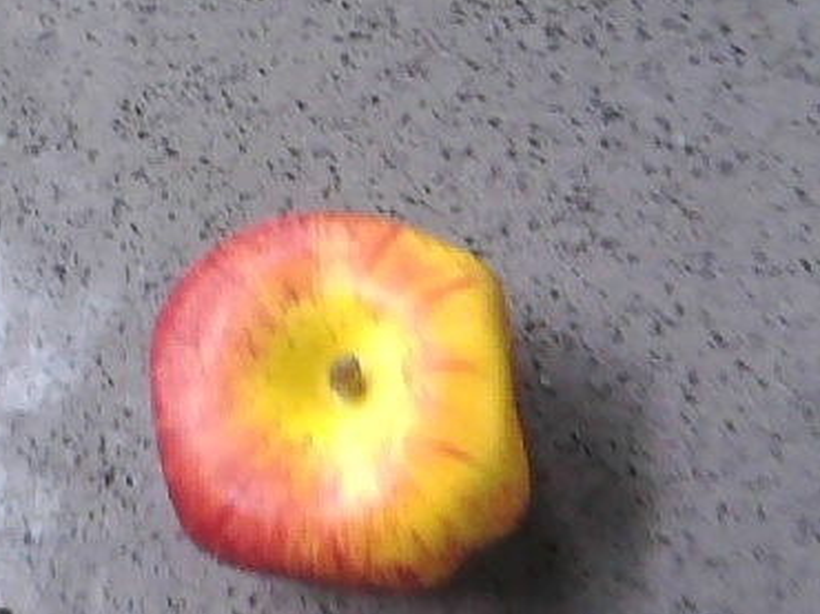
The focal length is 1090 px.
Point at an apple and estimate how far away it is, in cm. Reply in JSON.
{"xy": [340, 426], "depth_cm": 18.2}
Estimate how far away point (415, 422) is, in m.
0.180
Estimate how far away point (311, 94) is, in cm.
26.7
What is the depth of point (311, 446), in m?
0.181
